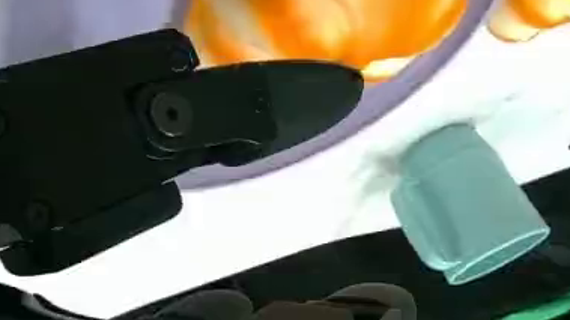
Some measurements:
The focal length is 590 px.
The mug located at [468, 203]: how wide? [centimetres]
8.5cm
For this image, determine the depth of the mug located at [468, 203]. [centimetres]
39.7cm
